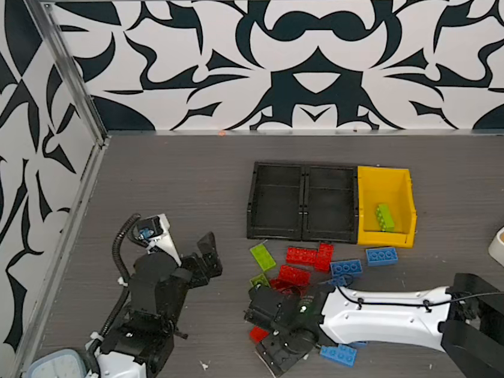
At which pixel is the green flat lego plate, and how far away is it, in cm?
(260, 252), 99.6 cm
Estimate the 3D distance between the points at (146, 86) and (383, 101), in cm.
62.6
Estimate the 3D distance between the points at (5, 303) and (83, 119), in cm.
50.6
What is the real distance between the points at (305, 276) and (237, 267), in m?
0.15
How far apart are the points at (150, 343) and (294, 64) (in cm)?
74.4
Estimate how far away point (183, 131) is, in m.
1.28
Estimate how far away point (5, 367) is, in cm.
88.9
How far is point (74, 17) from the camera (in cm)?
102.1
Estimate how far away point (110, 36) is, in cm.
106.0
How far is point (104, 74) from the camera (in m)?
1.13
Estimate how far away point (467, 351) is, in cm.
46.7
